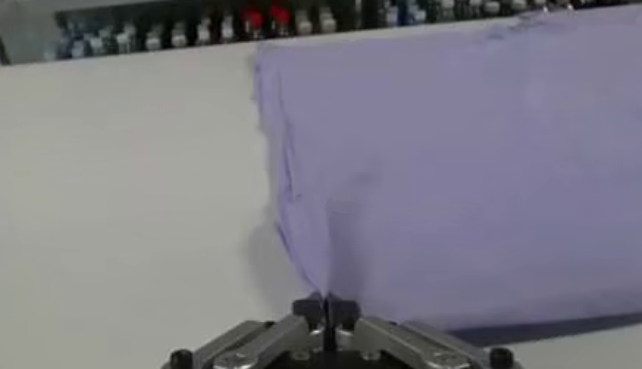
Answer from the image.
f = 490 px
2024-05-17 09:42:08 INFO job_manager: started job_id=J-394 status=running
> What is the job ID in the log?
The job ID is J-394.
> Say how far the cloth at (516, 149) is from the spot at pixel (31, 27). Use m. Return JSON.
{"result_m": 1.423}
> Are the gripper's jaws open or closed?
The jaws are closed, pinching the edge of the fabric.
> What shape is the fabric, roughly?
It is roughly rectangular.
> Checking: how far is the spot at pixel (561, 281) from the spot at pixel (141, 297), in m? Return JSON.
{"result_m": 0.241}
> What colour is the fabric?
Purple
